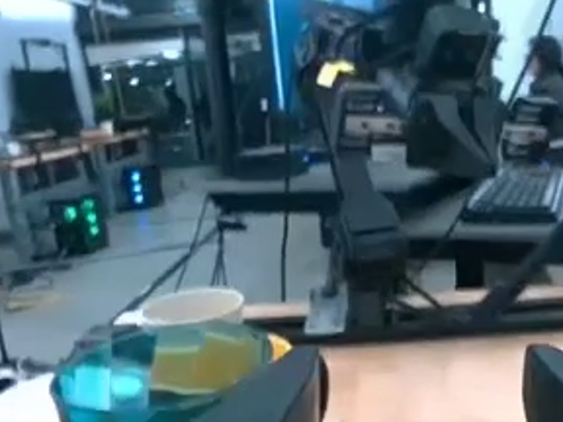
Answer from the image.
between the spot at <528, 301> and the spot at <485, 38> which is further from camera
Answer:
The spot at <528, 301>
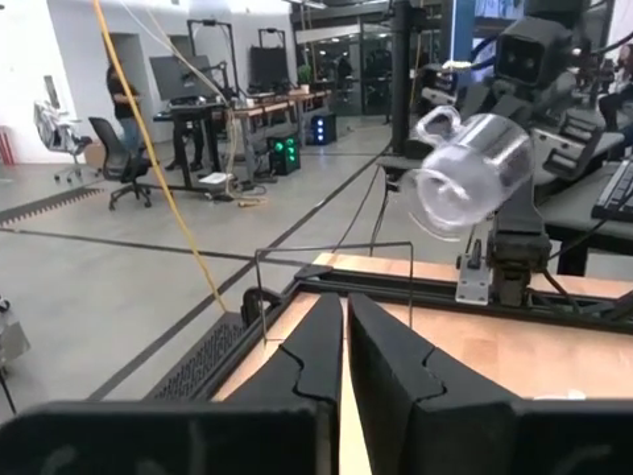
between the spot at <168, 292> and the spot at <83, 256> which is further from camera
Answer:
The spot at <83, 256>
